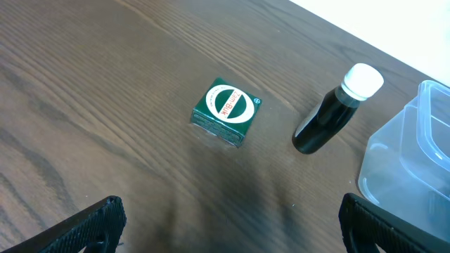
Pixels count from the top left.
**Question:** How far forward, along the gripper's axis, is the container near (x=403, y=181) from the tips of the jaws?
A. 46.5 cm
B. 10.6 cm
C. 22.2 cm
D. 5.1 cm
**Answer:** B. 10.6 cm

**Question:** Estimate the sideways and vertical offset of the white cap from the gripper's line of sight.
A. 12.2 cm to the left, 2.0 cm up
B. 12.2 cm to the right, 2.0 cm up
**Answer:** B. 12.2 cm to the right, 2.0 cm up

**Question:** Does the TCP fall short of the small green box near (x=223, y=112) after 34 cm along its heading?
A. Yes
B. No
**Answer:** B. No

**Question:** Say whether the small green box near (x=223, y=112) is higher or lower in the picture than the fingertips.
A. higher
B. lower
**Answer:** A. higher

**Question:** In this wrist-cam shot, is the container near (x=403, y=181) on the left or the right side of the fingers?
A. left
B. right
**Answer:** B. right

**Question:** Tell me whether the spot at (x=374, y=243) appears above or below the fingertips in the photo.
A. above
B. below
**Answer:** B. below

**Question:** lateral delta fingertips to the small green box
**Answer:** 0.3 cm to the left.

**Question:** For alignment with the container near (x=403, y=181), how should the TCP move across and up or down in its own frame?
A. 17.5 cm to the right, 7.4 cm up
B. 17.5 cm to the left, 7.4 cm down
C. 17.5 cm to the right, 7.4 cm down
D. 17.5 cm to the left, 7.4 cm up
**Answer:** C. 17.5 cm to the right, 7.4 cm down

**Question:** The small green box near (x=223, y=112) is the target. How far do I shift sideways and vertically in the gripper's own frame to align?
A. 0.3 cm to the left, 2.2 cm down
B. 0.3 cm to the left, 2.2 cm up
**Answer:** A. 0.3 cm to the left, 2.2 cm down

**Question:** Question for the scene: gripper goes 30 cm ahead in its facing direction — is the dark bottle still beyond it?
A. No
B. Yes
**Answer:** A. No

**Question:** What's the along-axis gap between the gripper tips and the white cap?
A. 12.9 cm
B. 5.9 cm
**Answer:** A. 12.9 cm

